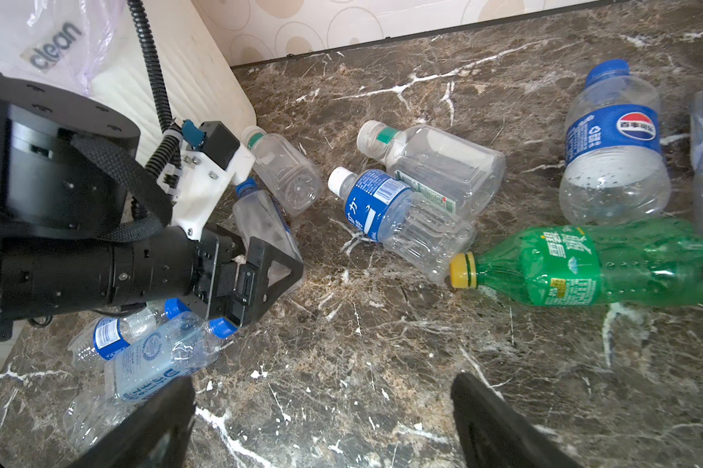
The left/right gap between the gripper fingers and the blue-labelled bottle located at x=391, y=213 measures 0.068 metres right.
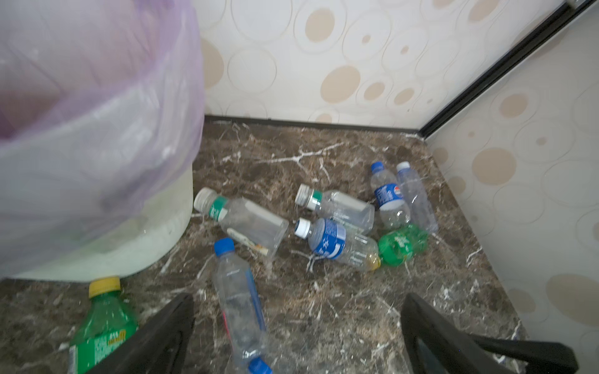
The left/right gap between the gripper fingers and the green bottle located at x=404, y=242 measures 0.223 metres right.
